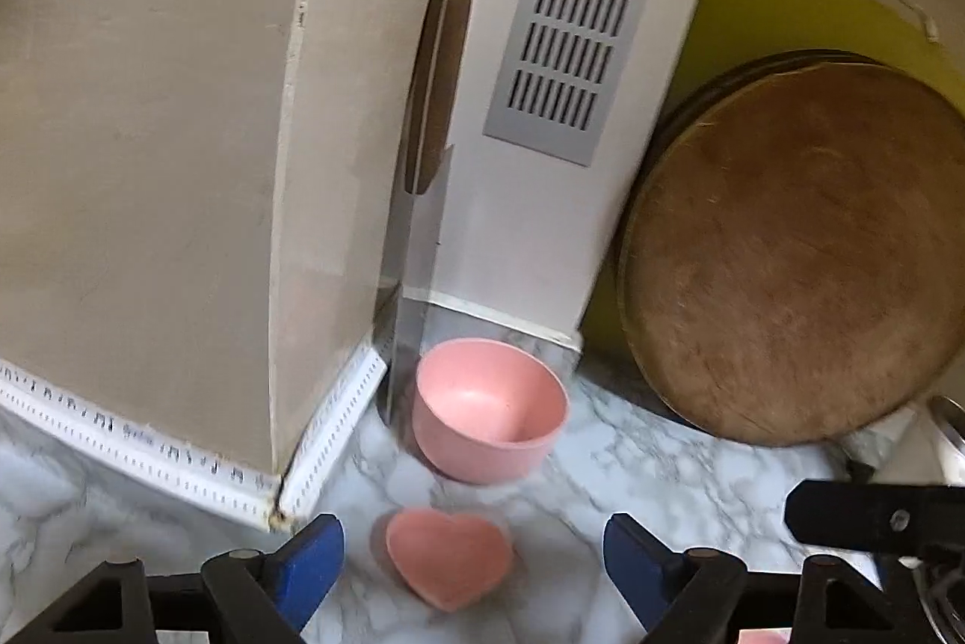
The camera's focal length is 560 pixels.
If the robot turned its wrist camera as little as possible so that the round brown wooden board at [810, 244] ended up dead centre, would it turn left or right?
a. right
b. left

a

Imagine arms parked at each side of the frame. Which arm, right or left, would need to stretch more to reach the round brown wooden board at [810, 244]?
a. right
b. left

b

